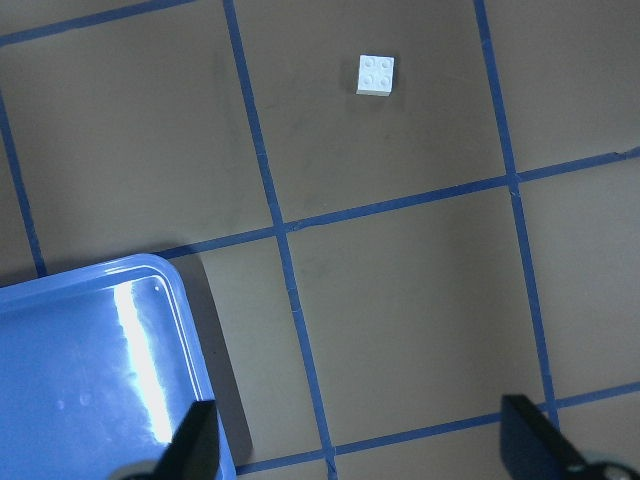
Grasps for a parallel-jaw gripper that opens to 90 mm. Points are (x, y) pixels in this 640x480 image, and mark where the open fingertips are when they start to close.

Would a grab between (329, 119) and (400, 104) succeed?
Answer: No

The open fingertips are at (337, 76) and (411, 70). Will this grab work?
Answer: Yes

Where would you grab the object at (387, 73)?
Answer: [[347, 75], [400, 81]]

